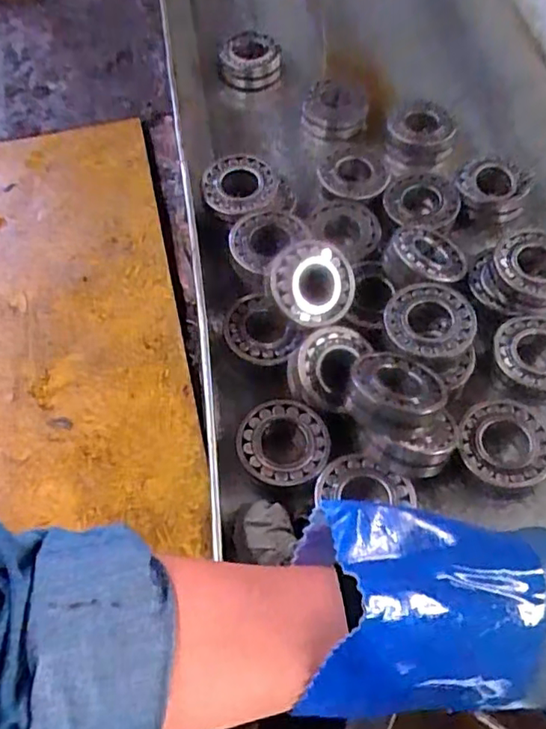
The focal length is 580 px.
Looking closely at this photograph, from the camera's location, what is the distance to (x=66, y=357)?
1.004m

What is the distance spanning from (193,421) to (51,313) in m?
0.380

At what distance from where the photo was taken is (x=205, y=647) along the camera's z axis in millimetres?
266

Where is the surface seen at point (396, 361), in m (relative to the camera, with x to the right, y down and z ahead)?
(0.155, -0.004, 0.729)

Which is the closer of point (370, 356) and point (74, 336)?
point (370, 356)

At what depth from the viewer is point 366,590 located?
247 mm

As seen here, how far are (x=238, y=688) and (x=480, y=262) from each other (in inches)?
27.26

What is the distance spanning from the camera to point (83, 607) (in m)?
0.261

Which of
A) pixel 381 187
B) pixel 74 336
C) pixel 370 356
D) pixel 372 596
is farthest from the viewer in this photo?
pixel 74 336

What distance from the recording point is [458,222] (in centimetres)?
87.7

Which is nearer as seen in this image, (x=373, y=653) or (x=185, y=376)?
(x=373, y=653)

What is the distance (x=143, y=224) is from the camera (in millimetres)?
1243

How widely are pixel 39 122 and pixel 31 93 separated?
21.0 centimetres

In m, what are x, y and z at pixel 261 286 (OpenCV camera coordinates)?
(-0.017, -0.112, 0.830)

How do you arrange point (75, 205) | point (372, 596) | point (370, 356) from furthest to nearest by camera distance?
point (75, 205) → point (370, 356) → point (372, 596)

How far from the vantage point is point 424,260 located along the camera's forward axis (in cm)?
79.2

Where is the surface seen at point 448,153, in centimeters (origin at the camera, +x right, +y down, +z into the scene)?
(28.8, -34.6, 95.2)

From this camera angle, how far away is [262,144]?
112.2cm

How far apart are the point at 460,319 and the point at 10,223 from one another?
95.7 cm

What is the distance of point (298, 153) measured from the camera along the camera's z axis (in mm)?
1085

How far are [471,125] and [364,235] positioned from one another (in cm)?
28.2

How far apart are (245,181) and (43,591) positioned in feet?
2.521

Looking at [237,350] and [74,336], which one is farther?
[74,336]
